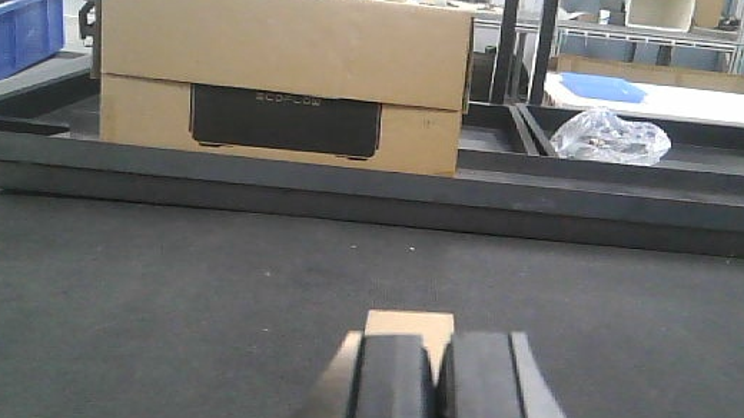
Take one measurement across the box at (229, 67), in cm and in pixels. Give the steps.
True span ≈ 46.4 cm
Endpoints: (102, 54), (465, 92)
Span in pixels = √((465 − 102)² + (92 − 54)²) = 365 px
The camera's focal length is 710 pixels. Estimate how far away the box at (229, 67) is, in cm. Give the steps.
Distance = focal length × true span / span in pixels = 710 × 46.4 / 365 = 90.3 cm
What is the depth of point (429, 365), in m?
0.107
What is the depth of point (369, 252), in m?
0.872
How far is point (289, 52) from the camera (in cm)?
90.8
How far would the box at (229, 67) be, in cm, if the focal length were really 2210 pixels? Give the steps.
Distance = focal length × true span / span in pixels = 2210 × 46.4 / 365 = 280.9 cm
